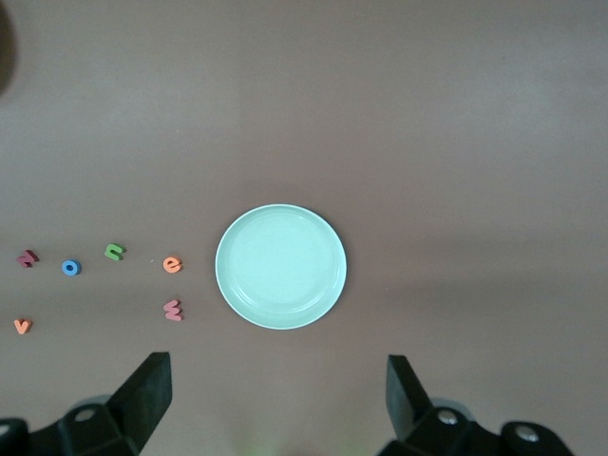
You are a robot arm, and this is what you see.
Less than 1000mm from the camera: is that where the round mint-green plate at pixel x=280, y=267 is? yes
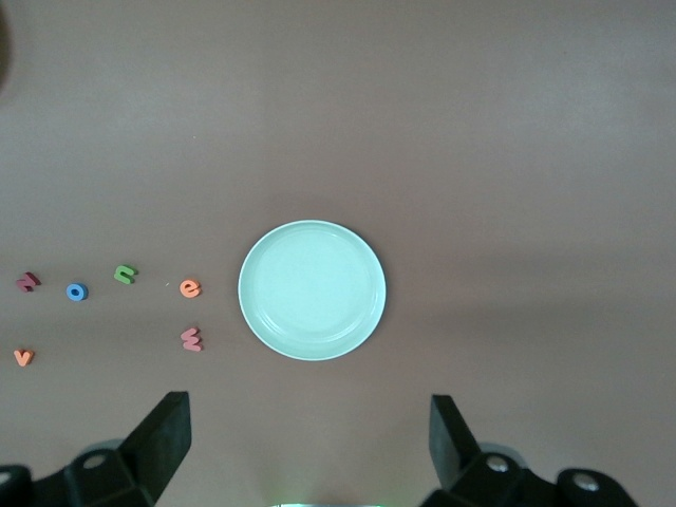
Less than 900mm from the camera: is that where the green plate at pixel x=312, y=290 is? yes
